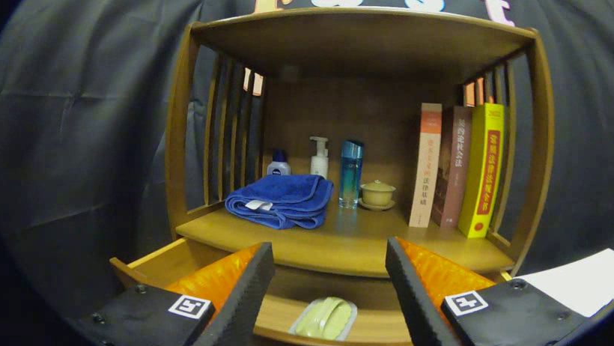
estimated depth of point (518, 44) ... 22.7 cm
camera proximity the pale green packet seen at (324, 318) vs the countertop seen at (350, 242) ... the pale green packet
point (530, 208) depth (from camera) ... 23.2 cm
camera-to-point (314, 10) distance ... 27.9 cm
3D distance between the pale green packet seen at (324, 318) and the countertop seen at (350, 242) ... 16.2 cm
